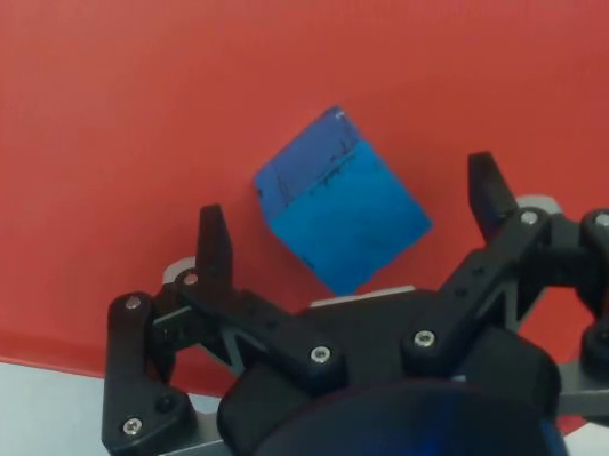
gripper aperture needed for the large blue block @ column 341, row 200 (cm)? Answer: 4.9 centimeters
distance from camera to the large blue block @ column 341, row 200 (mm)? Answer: 266 millimeters
